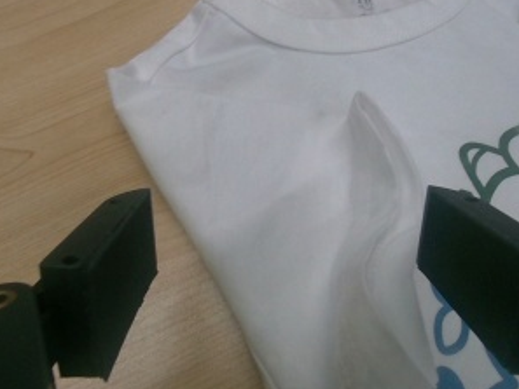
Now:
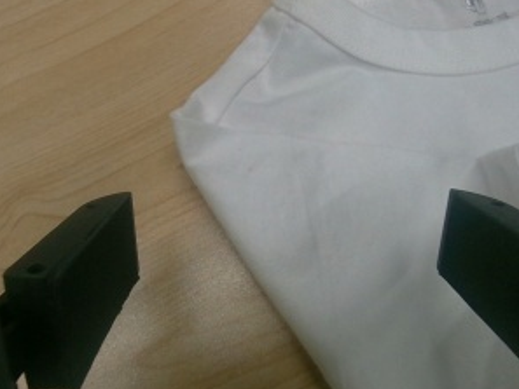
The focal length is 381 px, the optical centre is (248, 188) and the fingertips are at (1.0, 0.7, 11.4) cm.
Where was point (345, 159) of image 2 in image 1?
[242, 110]
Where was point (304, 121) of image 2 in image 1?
[215, 82]
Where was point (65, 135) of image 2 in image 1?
[29, 91]
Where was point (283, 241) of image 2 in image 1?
[182, 163]
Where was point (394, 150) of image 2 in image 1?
[282, 106]
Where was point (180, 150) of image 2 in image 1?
[112, 98]
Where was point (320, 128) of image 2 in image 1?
[226, 88]
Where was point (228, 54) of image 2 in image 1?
[163, 35]
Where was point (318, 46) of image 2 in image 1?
[233, 29]
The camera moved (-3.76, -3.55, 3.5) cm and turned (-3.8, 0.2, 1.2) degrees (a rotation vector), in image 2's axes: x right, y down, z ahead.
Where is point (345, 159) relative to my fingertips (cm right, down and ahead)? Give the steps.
In image 1: (242, 110)
Lens distortion: small
Without the rotation = (242, 110) rotated by (3.8, -0.2, -1.2) degrees = (239, 83)
Disparity in x = 239 - 345 = -106 px
Pixels from centre = 239 - 248 = -9 px
Depth = (focal length · move right - pixels from centre · move ahead) / disparity = (381 · (-3.76) - (-9) · 3.5) / (-106) = (-1432.56 - (-31.5)) / (-106) = -1401.06 / (-106) = 13.2 cm
Right of the camera = (x - centre x) · depth / focal length = (345 - 248) · 13.2 / 381 = 3.4 cm
Down from the camera = (y - centre y) · depth / focal length = (159 - 188) · 13.2 / 381 = -1.0 cm
Offset = (right, down, depth) - fingertips = (3.4, -1.0, 13.2) - (1.0, 0.7, 11.4) = (2.4, -1.7, 1.8) cm
Between the fingers? no
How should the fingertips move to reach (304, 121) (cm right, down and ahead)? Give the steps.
In image 1: (215, 82)
Lens distortion: small
Without the rotation = (215, 82) rotated by (3.8, -0.2, -1.2) degrees = (210, 55)
Disparity in x = 210 - 304 = -94 px
Pixels from centre = 210 - 248 = -38 px
Depth = (focal length · move right - pixels from centre · move ahead) / disparity = (381 · (-3.76) - (-38) · 3.5) / (-94) = (-1432.56 - (-133)) / (-94) = -1299.56 / (-94) = 13.8 cm
Right of the camera = (x - centre x) · depth / focal length = (304 - 248) · 13.8 / 381 = 2.0 cm
Down from the camera = (y - centre y) · depth / focal length = (121 - 188) · 13.8 / 381 = -2.4 cm
Offset = (right, down, depth) - fingertips = (2.0, -2.4, 13.8) - (1.0, 0.7, 11.4) = (1.0, -3.1, 2.4) cm
Between the fingers? no
